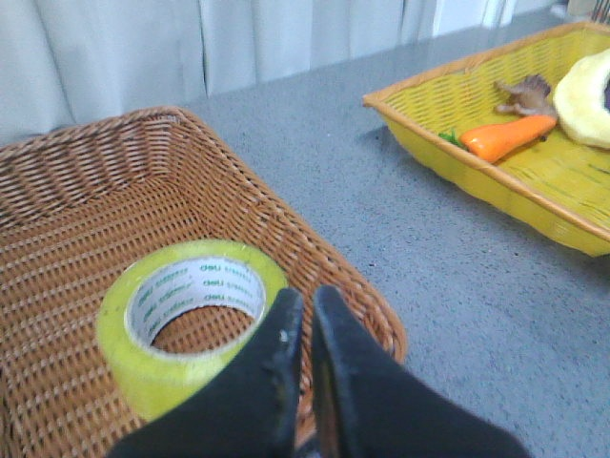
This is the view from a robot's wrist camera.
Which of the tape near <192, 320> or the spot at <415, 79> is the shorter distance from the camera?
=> the tape near <192, 320>
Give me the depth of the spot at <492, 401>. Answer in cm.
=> about 29.8 cm
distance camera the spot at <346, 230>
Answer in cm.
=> about 42.1 cm
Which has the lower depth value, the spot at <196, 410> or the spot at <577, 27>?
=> the spot at <196, 410>
